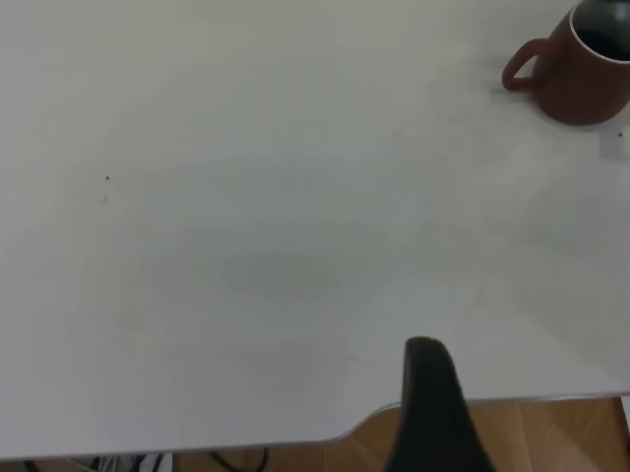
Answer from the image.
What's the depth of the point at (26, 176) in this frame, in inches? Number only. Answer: 21.3
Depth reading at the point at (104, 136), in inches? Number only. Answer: 22.1
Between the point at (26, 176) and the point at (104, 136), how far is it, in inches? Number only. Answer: 3.0
